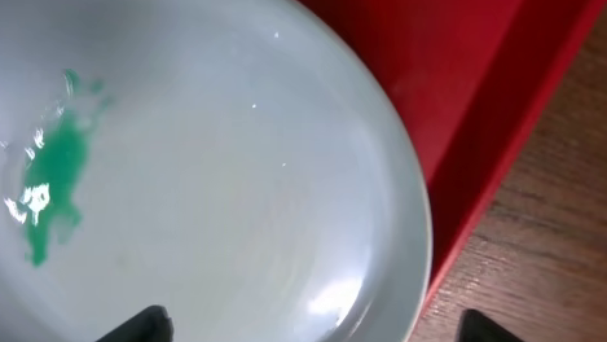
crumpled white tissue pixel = no crumpled white tissue in this image
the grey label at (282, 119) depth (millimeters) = grey label not found
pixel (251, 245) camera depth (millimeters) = 150
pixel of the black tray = not in view
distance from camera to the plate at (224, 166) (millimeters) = 142
